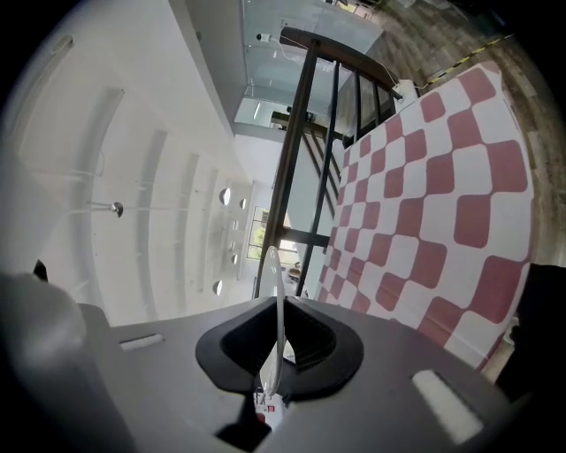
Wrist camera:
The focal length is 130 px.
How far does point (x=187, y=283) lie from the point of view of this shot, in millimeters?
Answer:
Roughly 3968 millimeters.
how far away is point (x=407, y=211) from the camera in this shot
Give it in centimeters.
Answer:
24.3 centimeters, roughly.
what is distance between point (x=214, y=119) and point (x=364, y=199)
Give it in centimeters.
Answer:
It's about 279.3 centimeters.
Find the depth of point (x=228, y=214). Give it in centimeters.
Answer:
About 555.0 centimeters from the camera.
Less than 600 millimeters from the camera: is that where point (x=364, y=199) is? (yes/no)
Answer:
Yes
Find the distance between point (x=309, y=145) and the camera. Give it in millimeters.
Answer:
It's 2054 millimeters away.
